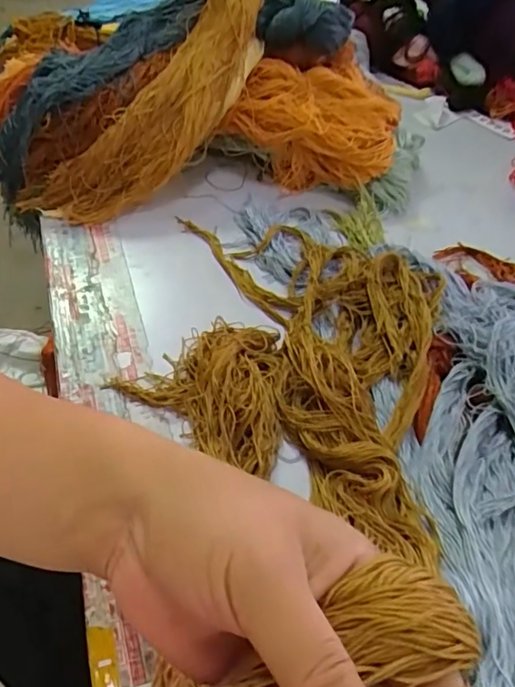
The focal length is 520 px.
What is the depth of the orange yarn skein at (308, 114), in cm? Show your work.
Opposite edges: (220, 124), (398, 124)
Real size ~ 21.3 cm
Size in the image = 398 - 220 = 178 px
Distance = focal length * real size / size in the image = 520 * 21.3 / 178 = 62.2 cm
